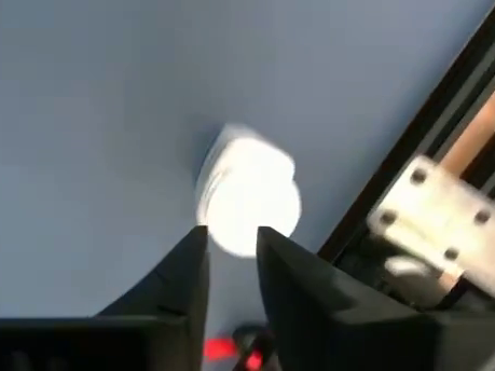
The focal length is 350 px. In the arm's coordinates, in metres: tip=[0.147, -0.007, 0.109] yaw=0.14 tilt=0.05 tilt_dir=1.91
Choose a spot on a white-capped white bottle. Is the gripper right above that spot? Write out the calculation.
White-capped white bottle: pixel (247, 198)
Going straight down, the gripper lands at: (233, 206)
Gap right in the image: about 0.006 m
Gap up in the image: about 0.003 m
Image right, in the arm's axes = (cos(yaw), sin(yaw)) = (cos(0.14), sin(0.14)) = (0.990, 0.140)
Image up, in the arm's axes = (-sin(yaw), cos(yaw)) = (-0.140, 0.990)
Move = gap right * image right + gap up * image up = 0.006 * (0.990, 0.140) + 0.003 * (-0.140, 0.990) = (0.006, 0.004) m
New position = tip + move = (0.147, -0.007) + (0.006, 0.004) = (0.153, -0.003) m
Distance to move = sqrt(0.006^2 + 0.004^2) = 0.007 m
Lined up (within 0.02 m)? 0.007 < 0.02, so yes
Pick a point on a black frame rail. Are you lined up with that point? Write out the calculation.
Black frame rail: pixel (425, 146)
Going straight down, the gripper lands at: (233, 206)
Gap right in the image: about 0.120 m
Gap up in the image: about 0.009 m
Image right, in the arm's axes = (cos(yaw), sin(yaw)) = (cos(0.14), sin(0.14)) = (0.990, 0.140)
Image up, in the arm's axes = (-sin(yaw), cos(yaw)) = (-0.140, 0.990)
Move = gap right * image right + gap up * image up = 0.120 * (0.990, 0.140) + 0.009 * (-0.140, 0.990) = (0.118, 0.026) m
New position = tip + move = (0.147, -0.007) + (0.118, 0.026) = (0.265, 0.019) m
Distance to move = sqrt(0.118^2 + 0.026^2) = 0.121 m
Lined up (within 0.02 m)? 0.121 >= 0.02, so no
